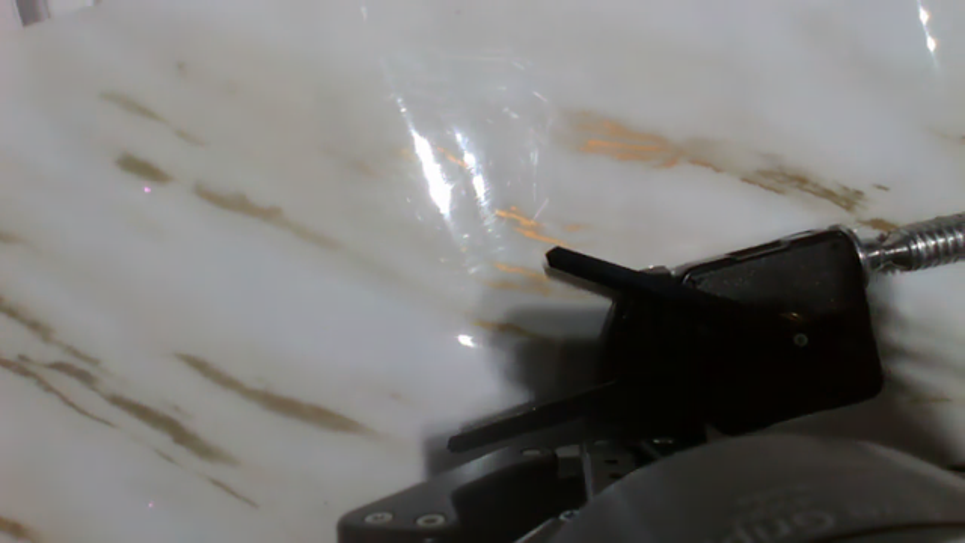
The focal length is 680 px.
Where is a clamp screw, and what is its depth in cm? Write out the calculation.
Pixel: (922, 240)
Opposite edges: (909, 225), (919, 269)
Size in the image = sqrt((919 - 909)**2 + (269 - 225)**2) = 45 px
Actual size ~ 1.5 cm
Distance = focal length * actual size / size in the image = 680 * 1.5 / 45 = 22.7 cm
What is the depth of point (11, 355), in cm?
24.2
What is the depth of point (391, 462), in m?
0.24
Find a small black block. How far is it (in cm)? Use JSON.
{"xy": [795, 282], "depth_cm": 21.1}
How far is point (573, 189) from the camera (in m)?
0.24
